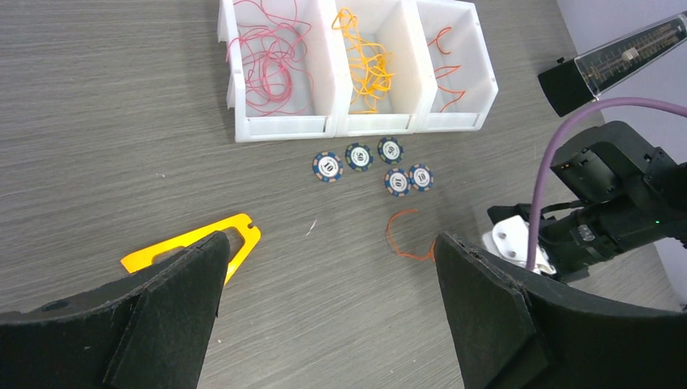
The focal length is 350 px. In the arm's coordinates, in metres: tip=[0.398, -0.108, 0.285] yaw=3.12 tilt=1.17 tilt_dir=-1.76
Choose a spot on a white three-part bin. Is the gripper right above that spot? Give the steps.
White three-part bin: at (402, 23)
Where the gripper would land: (251, 271)
Gap right in the image ≈ 0.164 m
Gap up in the image ≈ 0.322 m
Image right, in the arm's axes = (cos(yaw), sin(yaw)) = (cos(3.12), sin(3.12)) = (-1.000, 0.022)
Image up, in the arm's axes = (-sin(yaw), cos(yaw)) = (-0.022, -1.000)
Move = gap right * image right + gap up * image up = 0.164 * (-1.000, 0.022) + 0.322 * (-0.022, -1.000) = (-0.171, -0.318) m
Goal = tip + move = (0.398, -0.108) + (-0.171, -0.318) = (0.227, -0.426) m
Distance to move = sqrt((-0.171)^2 + (-0.318)^2) = 0.361 m
Lined up (within 0.02 m)? 0.361 >= 0.02, so no
